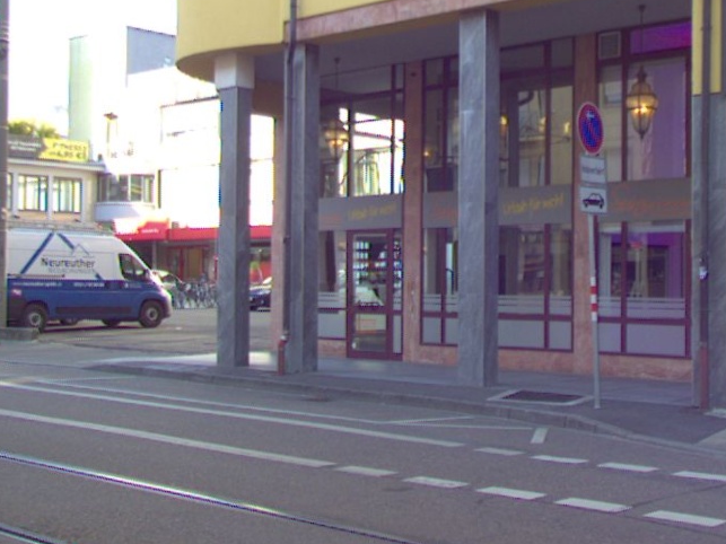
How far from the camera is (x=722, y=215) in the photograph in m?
12.4

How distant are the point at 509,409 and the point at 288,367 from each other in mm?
4946

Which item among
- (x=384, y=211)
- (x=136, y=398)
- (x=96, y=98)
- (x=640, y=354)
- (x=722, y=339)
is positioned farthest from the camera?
(x=96, y=98)

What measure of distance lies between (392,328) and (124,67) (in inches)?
1466

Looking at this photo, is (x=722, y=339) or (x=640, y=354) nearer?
(x=722, y=339)

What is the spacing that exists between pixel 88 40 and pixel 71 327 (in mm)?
30712

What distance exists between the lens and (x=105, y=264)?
30164mm

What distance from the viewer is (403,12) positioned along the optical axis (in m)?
15.6

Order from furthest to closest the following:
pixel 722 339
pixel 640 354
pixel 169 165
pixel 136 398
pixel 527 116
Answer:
pixel 169 165
pixel 527 116
pixel 640 354
pixel 136 398
pixel 722 339

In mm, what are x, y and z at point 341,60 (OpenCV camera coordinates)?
(-342, -3539, 19369)

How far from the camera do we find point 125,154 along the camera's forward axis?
56.4 meters

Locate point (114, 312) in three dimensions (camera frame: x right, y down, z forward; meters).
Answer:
(-6.51, 1.01, 30.32)

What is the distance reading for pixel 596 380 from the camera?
15819mm

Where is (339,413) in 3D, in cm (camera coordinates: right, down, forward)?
(-26, 158, 1306)

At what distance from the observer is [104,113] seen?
5730 centimetres

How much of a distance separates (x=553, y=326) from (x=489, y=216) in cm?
315

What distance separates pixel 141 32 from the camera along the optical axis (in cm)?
5785

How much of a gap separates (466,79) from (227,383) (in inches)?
242

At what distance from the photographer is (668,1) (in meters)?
14.9

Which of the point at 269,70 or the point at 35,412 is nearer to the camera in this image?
the point at 35,412

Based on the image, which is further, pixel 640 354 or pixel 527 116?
pixel 527 116

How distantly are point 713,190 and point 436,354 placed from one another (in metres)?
7.40

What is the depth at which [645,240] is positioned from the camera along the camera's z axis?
17.9 metres
